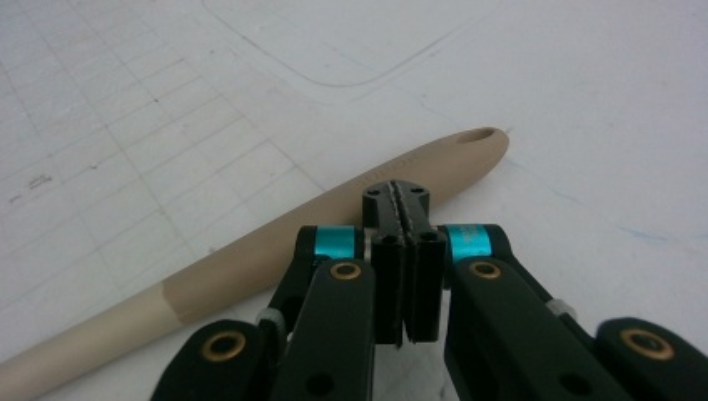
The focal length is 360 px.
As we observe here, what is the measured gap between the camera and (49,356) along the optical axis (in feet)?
0.317

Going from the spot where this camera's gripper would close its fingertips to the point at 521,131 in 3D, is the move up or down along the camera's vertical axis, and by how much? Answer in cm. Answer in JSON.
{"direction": "up", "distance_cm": 3.4}

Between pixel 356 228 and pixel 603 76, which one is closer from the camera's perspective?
pixel 356 228

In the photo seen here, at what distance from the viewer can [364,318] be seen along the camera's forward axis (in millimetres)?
55

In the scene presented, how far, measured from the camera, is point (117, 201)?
0.438 ft

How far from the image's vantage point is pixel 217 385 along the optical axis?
47 millimetres

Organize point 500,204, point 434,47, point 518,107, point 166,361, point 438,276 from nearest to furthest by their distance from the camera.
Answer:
point 438,276 → point 166,361 → point 500,204 → point 518,107 → point 434,47

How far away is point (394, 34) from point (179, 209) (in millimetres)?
133

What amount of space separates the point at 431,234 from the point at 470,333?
0.067 ft

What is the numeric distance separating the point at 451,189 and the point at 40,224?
143 millimetres

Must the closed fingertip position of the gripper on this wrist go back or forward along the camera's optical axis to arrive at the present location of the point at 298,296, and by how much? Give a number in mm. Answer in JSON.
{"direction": "back", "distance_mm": 42}

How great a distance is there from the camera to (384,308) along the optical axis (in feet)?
0.245

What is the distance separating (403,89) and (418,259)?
10.7 centimetres

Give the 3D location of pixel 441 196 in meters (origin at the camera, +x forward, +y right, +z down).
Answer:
(0.102, 0.025, -0.001)

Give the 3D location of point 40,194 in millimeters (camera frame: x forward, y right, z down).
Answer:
(137, -119, -2)

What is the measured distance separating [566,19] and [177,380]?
22.3 centimetres

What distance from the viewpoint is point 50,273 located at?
118mm

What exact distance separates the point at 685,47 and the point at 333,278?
20.5 centimetres

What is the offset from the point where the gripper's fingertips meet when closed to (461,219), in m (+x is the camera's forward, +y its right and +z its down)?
(0.007, 0.027, 0.000)

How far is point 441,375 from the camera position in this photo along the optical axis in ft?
0.313

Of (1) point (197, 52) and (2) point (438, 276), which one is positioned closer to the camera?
(2) point (438, 276)

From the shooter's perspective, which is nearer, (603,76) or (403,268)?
(403,268)

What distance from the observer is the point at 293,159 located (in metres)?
0.140

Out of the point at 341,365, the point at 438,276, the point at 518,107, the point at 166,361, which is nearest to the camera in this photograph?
the point at 341,365

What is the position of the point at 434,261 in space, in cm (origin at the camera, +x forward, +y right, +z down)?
(7.3, 1.6, 1.2)

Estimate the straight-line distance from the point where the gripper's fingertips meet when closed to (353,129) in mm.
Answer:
51

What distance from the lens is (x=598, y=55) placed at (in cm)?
16.7
